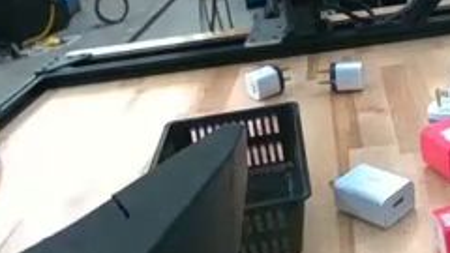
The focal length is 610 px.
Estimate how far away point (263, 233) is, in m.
0.393
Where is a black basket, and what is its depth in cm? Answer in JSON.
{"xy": [274, 218], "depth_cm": 39.1}
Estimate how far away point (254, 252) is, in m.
0.395
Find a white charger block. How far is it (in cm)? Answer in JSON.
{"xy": [374, 193], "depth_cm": 41.9}
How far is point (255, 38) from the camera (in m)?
0.801
